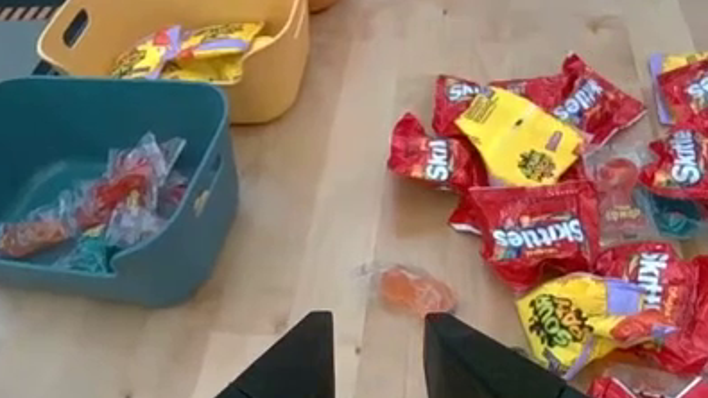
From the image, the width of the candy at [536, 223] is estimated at 0.07 m.
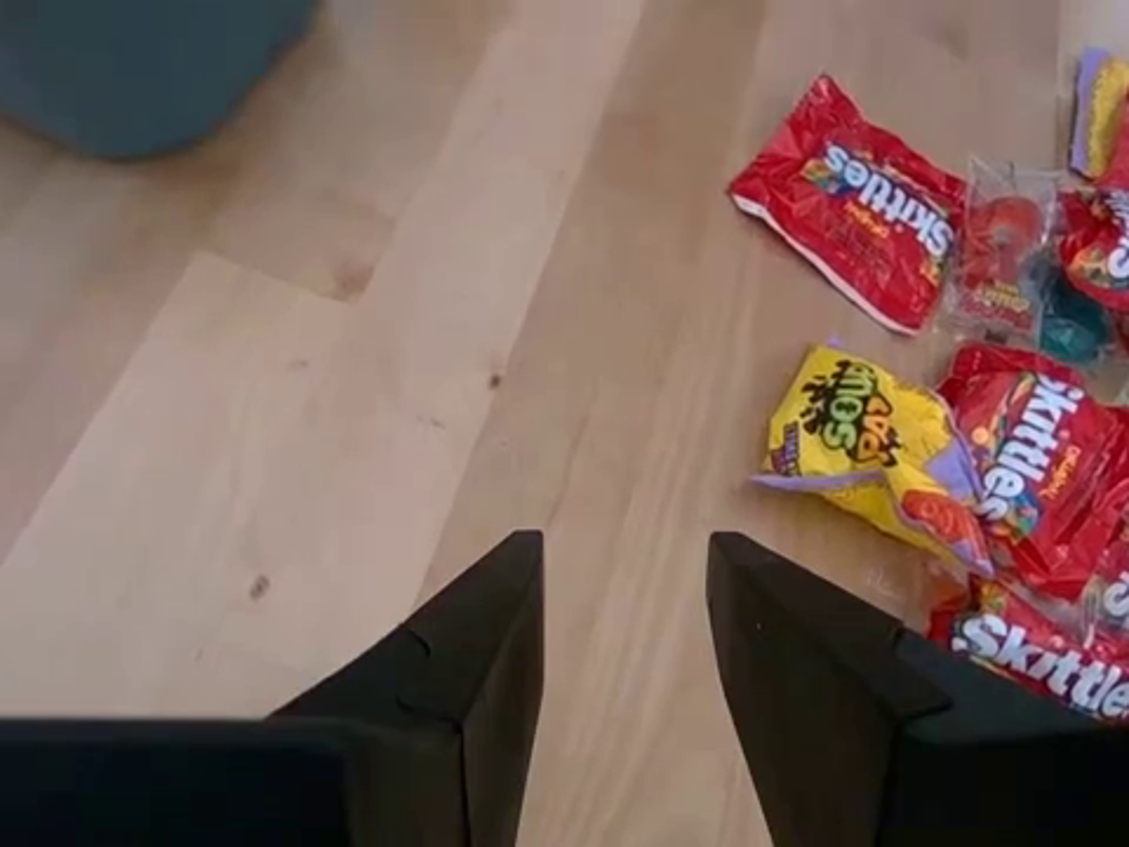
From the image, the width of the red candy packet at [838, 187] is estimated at 0.08 m.
